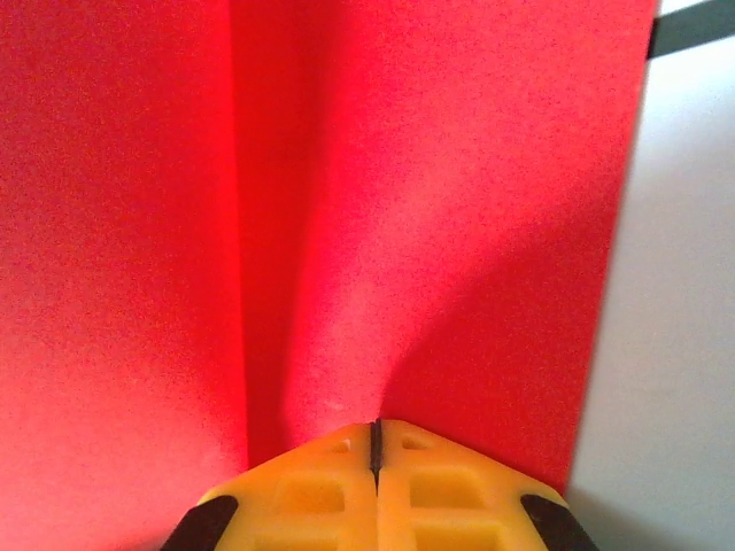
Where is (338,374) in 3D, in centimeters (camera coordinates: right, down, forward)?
(-0.7, 2.2, 10.4)

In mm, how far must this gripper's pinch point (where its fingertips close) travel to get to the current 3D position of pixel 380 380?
14

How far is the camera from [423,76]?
78 mm

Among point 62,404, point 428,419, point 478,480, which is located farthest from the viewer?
point 62,404

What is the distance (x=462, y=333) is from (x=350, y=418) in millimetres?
38

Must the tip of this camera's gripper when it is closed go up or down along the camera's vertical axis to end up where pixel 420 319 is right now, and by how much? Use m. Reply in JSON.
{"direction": "up", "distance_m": 0.027}

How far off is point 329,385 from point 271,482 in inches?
1.55

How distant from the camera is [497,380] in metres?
0.077

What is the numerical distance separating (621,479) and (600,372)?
0.015 m

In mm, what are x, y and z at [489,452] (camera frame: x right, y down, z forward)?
(22, 31, 80)

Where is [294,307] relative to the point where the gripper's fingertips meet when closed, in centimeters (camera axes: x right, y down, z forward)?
(-1.9, -2.8, 1.6)

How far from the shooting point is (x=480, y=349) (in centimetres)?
7.9

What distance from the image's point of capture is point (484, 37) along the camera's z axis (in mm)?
69

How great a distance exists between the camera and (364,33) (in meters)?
0.083

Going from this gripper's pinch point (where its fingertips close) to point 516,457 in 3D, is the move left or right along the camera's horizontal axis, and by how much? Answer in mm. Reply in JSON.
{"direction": "right", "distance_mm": 23}

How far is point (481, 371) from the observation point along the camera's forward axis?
7.9 cm

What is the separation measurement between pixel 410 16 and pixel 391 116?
1.6cm

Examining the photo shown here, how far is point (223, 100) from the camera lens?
0.099 metres

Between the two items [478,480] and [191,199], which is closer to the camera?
[478,480]

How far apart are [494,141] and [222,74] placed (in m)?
0.062

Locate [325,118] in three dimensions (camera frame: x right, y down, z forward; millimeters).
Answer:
(-8, -33, 92)

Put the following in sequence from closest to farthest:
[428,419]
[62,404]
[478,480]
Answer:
1. [478,480]
2. [428,419]
3. [62,404]

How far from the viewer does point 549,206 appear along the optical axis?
0.066 meters

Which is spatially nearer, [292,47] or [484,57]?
[484,57]

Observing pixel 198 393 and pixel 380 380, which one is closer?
pixel 380 380

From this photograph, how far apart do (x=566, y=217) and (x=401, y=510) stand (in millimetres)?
46

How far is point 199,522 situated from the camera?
58mm
